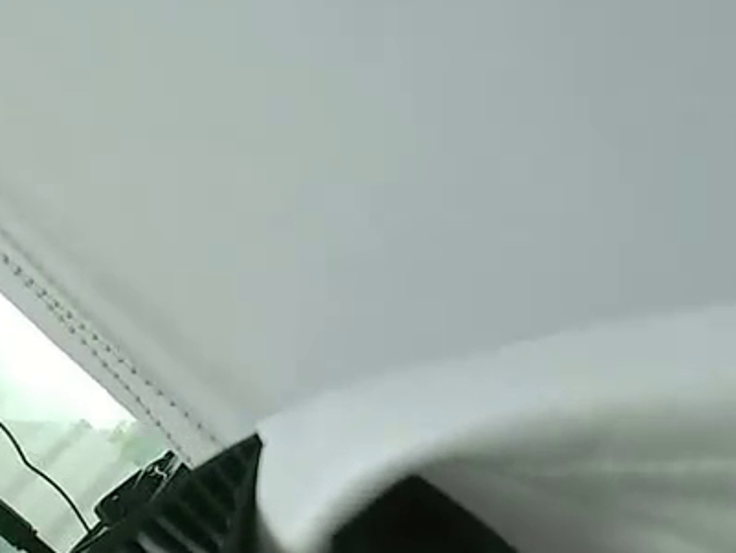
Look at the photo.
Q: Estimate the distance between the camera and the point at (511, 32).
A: Measured from the camera, the point at (511, 32) is 0.461 m away.
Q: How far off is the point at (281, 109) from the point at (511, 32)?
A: The point at (281, 109) lies at a distance from the point at (511, 32) of about 0.142 m.
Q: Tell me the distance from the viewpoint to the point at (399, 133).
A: The distance between the lens and the point at (399, 133) is 0.494 m.
